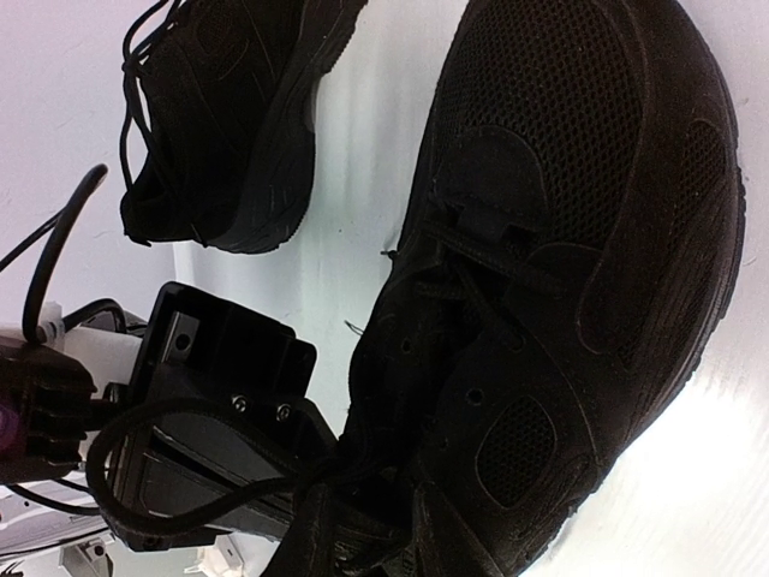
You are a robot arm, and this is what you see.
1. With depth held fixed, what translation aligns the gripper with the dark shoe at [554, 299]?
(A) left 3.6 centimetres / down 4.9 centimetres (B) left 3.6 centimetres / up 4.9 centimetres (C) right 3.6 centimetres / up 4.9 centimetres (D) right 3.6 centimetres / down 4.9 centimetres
(C)
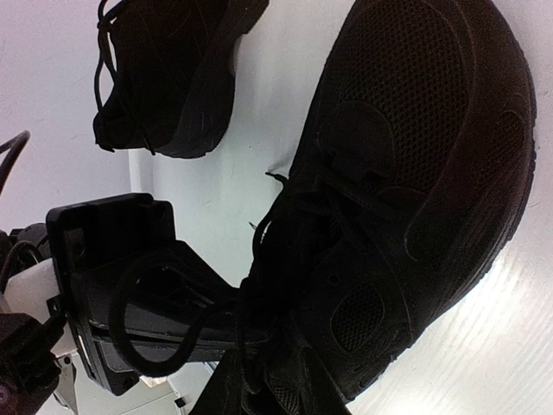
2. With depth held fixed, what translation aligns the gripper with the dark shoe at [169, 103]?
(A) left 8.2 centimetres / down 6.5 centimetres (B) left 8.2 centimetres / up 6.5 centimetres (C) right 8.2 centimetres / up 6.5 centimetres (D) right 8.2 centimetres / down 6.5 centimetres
(B)
